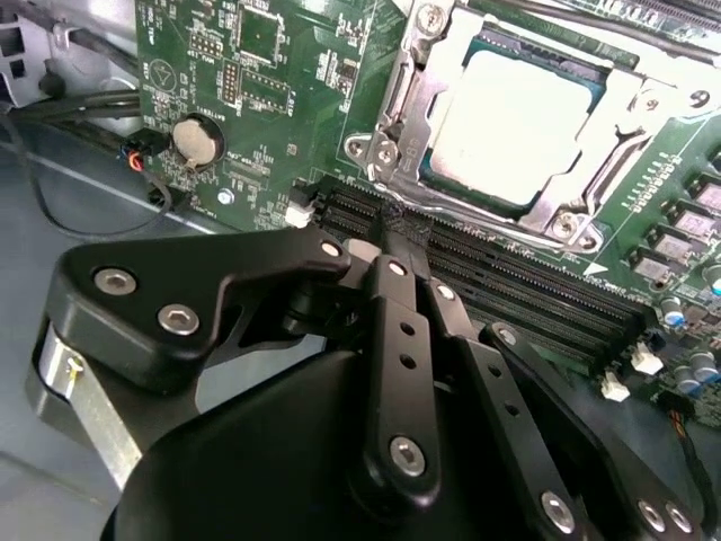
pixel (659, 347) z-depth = 6 inches.
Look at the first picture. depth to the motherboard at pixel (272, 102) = 7 inches.
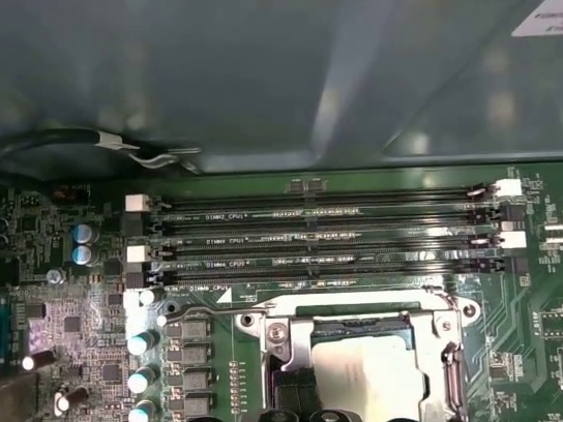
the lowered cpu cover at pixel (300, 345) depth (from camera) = 6 inches.
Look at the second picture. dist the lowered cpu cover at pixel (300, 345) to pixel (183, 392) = 2 inches.
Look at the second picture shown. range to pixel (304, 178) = 7 inches.
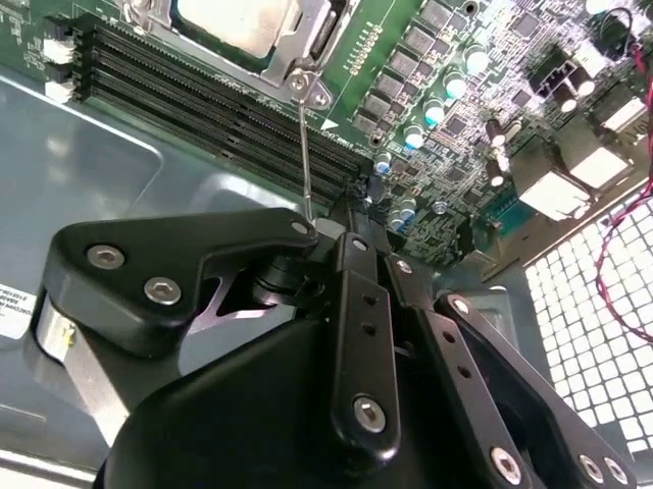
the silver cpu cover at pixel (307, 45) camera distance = 6 inches.
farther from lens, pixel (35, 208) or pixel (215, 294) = Pixel (35, 208).
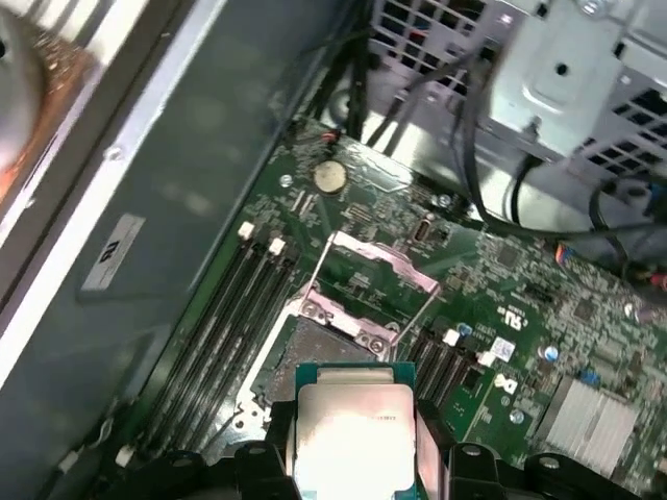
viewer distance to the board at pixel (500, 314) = 10 inches.
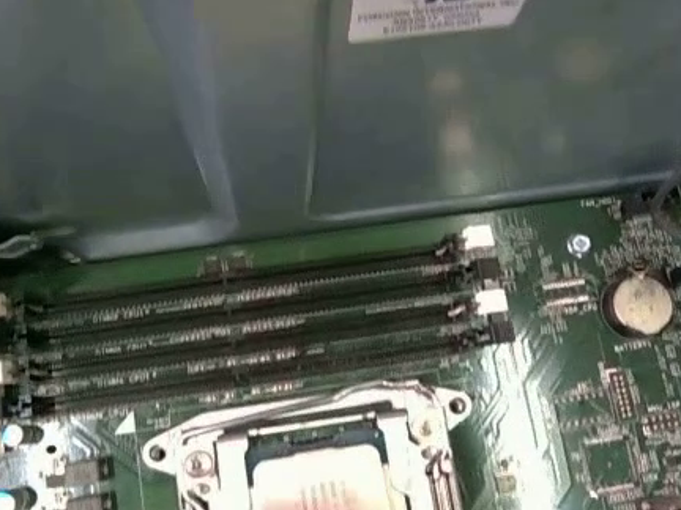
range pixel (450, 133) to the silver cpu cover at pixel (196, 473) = 5 inches.
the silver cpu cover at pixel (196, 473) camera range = 7 inches.
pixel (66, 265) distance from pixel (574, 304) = 7 inches.
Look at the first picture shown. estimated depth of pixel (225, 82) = 7 inches.
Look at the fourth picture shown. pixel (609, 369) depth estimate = 10 inches.
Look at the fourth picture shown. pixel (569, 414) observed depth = 10 inches.
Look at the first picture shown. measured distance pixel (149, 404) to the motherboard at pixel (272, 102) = 5 inches.
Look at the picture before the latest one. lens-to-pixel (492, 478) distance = 4 inches.
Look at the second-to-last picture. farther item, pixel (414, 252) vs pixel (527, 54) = Pixel (414, 252).
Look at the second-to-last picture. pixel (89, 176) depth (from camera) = 4 inches.
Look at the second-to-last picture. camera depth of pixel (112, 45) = 11 inches.
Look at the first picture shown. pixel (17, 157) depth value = 8 inches.
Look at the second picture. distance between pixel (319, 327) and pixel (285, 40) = 5 inches.
